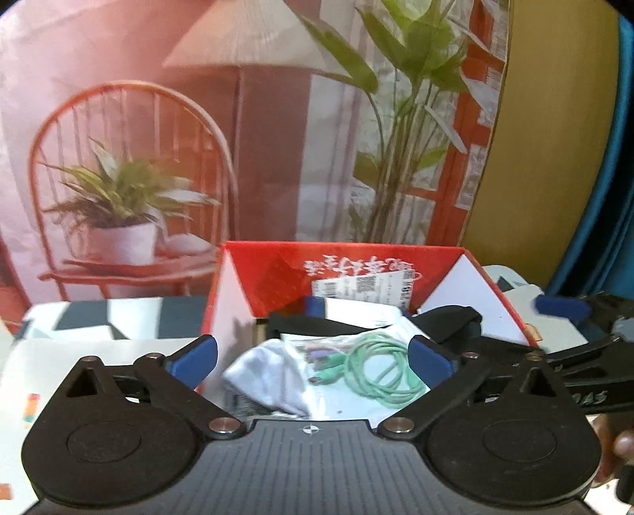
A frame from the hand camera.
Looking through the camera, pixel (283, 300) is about 0.361 m away.
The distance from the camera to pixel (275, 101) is 0.392 m.
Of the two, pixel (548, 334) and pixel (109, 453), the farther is pixel (548, 334).
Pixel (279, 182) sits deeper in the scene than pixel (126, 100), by 0.152 m.
